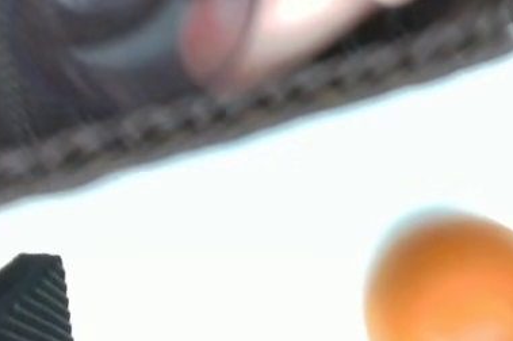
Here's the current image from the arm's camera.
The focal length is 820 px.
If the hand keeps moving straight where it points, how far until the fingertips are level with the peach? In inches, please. 4.0
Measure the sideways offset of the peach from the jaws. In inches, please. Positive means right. 1.6
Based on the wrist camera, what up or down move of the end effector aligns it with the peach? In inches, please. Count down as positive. 3.4
